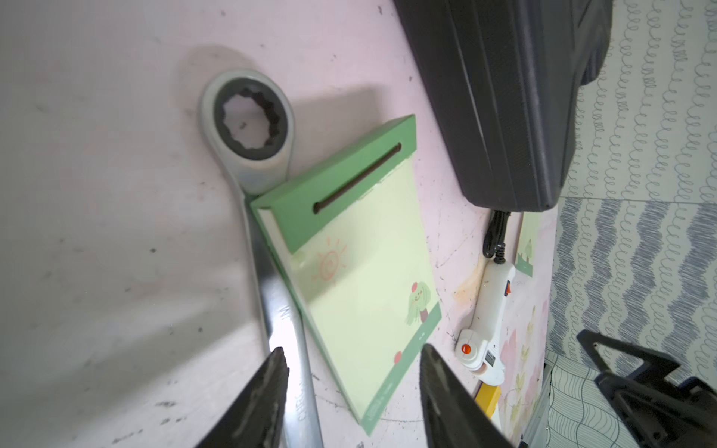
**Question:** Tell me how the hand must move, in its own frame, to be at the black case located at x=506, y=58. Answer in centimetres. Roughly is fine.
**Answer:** 8 to the right, 10 up and 8 forward

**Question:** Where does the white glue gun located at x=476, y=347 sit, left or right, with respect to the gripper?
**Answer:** right

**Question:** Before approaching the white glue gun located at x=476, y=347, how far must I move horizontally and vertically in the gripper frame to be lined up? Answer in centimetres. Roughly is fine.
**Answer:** 11 to the right and 11 down

